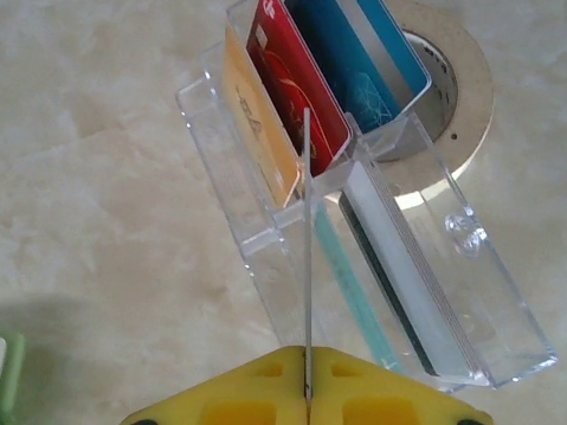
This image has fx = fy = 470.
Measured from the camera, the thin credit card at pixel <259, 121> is 23 cm away.
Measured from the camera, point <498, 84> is 27 cm away.
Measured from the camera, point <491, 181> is 26 cm away.
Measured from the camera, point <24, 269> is 30 cm away.
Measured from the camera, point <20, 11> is 35 cm away.
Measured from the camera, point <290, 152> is 20 cm away.
